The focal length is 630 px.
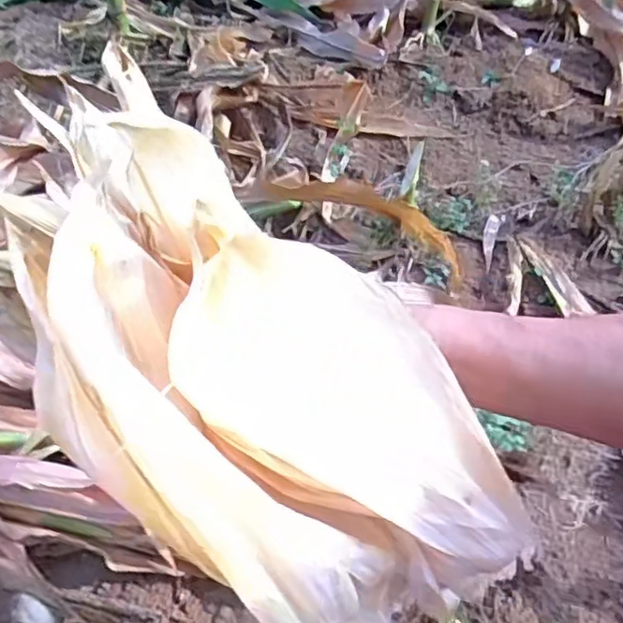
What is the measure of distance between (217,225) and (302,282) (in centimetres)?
4.9

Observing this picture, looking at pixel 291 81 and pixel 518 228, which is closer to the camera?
pixel 518 228

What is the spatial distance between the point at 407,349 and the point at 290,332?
6.1 cm

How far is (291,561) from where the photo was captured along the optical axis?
29.3 cm

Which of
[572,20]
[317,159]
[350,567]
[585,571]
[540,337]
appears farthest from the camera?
[572,20]

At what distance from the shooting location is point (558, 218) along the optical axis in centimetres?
113.6

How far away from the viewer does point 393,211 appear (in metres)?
1.052

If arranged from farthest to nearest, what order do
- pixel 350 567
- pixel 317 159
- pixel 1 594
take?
pixel 317 159, pixel 1 594, pixel 350 567

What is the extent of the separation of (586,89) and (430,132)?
40.4 centimetres

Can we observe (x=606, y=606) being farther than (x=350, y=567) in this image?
Yes

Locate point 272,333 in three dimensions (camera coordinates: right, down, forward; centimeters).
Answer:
(-1.9, 1.0, 31.0)

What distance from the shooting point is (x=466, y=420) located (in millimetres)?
335

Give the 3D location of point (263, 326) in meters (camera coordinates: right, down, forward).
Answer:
(-0.023, 0.007, 0.308)

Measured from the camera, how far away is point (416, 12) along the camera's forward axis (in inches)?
57.67

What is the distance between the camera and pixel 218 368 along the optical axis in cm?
30.8

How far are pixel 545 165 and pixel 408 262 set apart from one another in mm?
445

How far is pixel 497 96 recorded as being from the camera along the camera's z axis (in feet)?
4.551

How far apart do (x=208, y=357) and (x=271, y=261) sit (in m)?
0.056

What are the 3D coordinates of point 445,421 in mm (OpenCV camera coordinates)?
(69, 56, 333)

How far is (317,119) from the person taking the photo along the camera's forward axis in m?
1.318

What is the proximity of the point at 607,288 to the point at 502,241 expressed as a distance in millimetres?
181

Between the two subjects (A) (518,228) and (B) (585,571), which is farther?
(A) (518,228)

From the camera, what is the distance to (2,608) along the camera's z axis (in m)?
0.645
